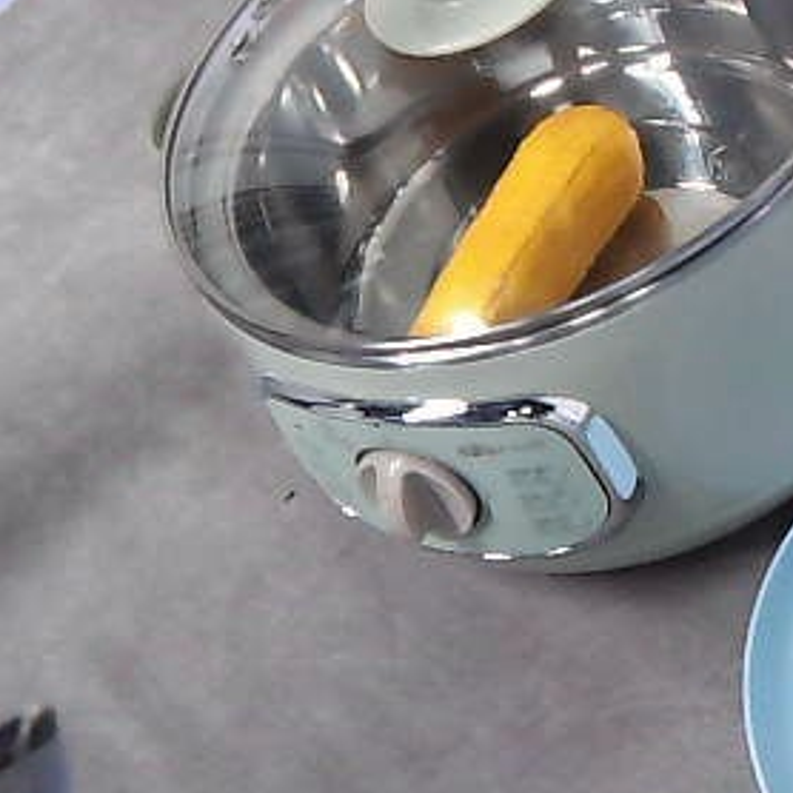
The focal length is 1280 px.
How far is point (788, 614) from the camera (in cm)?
39.4
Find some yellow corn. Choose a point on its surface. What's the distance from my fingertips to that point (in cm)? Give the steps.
Where the fingertips would meet: pixel (521, 742), depth ≈ 13.4 cm
Yellow corn: pixel (566, 192), depth ≈ 43.0 cm
Ahead = object depth - fingertip depth = 43.0 - 13.4 = 29.6 cm
Right of the fingertips ≈ 1.5 cm
Down from the fingertips ≈ -12.7 cm
Distance = sqrt(ahead^2 + right^2 + down^2) = sqrt(29.6^2 + 1.5^2 + (-12.7)^2) = 32.2 cm
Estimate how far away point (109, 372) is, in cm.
60.0
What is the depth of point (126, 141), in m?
0.700
